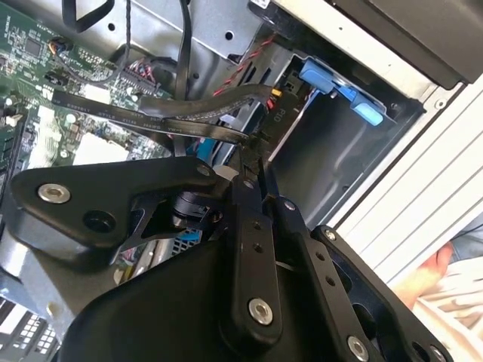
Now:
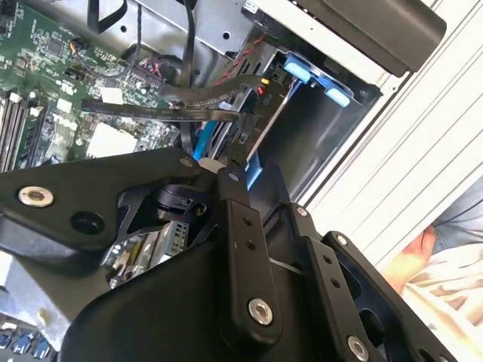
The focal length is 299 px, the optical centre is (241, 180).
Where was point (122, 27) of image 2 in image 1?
[110, 25]
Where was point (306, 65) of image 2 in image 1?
[328, 73]
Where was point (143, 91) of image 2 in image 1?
[135, 98]
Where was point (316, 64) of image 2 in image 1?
[342, 72]
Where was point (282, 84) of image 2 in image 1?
[297, 96]
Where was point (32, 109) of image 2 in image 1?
[8, 118]
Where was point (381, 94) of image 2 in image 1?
[424, 111]
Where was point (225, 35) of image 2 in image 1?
[227, 34]
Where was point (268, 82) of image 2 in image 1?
[280, 94]
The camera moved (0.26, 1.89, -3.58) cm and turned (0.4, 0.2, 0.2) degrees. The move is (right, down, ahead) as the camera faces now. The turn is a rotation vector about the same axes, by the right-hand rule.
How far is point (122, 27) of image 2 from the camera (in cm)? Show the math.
In image 1: (110, 25)
Lens distortion: small
Without the rotation = (110, 25) rotated by (-0.4, -0.2, -0.2) degrees = (109, 28)
Parallax in x = 109 - 122 = -13 px
Pixels from centre = 109 - 241 = -132 px
Depth = (focal length × move right - pixels from centre × move ahead) / parallax = (299 × 0.26 - (-132) × (-3.58)) / (-13) = (77.74 - 472.56) / (-13) = -394.82 / (-13) = 30.4 cm
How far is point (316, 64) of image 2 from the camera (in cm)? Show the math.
In image 1: (342, 72)
Lens distortion: small
Without the rotation = (342, 72) rotated by (-0.4, -0.2, -0.2) degrees = (340, 74)
Parallax in x = 340 - 316 = 24 px
Pixels from centre = 340 - 241 = 99 px
Depth = (focal length × move right - pixels from centre × move ahead) / parallax = (299 × 0.26 - 99 × (-3.58)) / 24 = (77.74 - (-354.42)) / 24 = 432.16 / 24 = 18.0 cm
